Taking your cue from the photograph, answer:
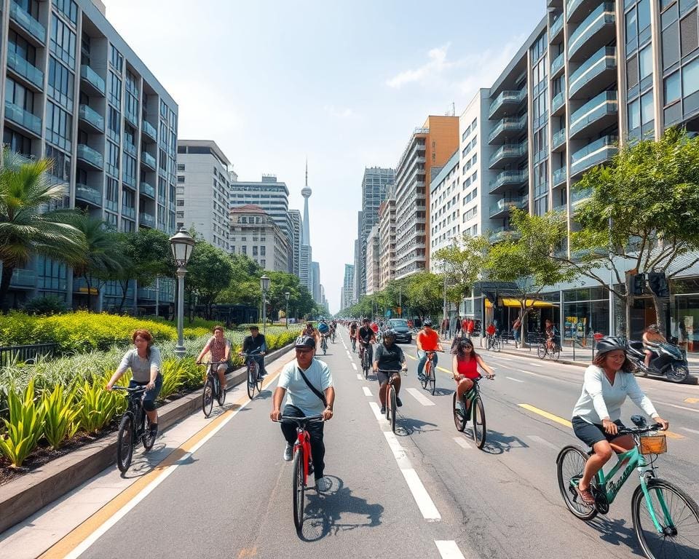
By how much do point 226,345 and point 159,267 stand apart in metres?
24.8

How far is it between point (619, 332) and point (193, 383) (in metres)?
22.0

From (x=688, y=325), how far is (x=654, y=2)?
1800cm

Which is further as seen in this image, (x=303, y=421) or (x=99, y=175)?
(x=99, y=175)

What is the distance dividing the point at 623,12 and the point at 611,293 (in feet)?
58.6

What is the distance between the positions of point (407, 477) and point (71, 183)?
1558 inches

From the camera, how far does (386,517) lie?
4.36 metres

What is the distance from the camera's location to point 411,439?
7.27m

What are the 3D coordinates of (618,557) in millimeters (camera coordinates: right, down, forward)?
(2042, 2114, 3568)

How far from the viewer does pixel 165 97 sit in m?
57.2

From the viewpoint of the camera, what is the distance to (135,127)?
49.2 metres

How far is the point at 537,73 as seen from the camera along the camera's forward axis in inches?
1742

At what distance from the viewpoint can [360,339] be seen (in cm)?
1641

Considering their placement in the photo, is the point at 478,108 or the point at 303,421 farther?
the point at 478,108

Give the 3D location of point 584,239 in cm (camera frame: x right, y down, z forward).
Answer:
(1016, -172, 2034)

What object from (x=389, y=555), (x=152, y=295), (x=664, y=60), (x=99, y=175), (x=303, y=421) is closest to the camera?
(x=389, y=555)

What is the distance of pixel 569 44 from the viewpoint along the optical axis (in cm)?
3666

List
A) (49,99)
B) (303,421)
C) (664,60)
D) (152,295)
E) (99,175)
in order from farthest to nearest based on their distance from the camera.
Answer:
(152,295) > (99,175) > (49,99) > (664,60) > (303,421)

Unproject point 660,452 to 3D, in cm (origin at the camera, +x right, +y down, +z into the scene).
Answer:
(221, 123, 333)

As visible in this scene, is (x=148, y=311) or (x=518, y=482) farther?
(x=148, y=311)

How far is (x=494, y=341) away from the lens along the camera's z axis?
32.7 meters

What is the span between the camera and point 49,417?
18.6 ft

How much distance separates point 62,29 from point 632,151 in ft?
130
